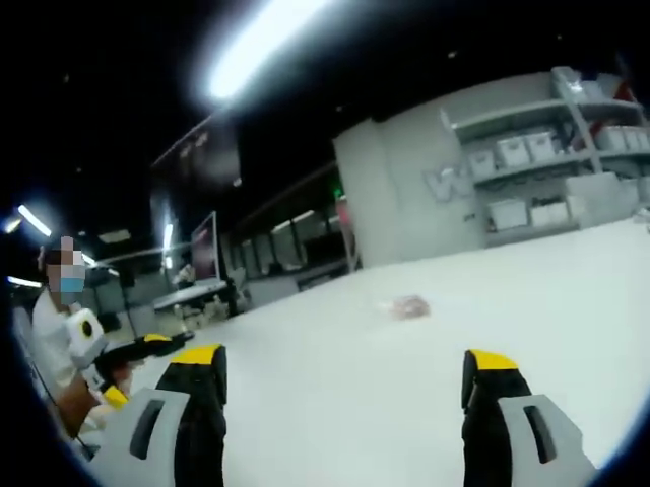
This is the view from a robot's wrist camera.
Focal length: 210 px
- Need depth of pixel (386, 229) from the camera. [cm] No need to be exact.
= 287
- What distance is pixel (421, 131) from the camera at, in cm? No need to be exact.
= 249
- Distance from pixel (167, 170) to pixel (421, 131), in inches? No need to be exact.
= 116
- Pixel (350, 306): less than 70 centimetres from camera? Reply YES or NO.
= YES
